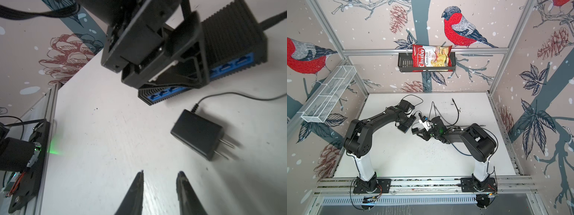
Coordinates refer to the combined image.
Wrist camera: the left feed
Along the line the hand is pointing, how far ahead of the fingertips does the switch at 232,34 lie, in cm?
7.0
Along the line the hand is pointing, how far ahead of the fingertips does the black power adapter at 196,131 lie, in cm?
4.8
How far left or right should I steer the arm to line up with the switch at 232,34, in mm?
right 69
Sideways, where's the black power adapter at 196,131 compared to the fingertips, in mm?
right 41
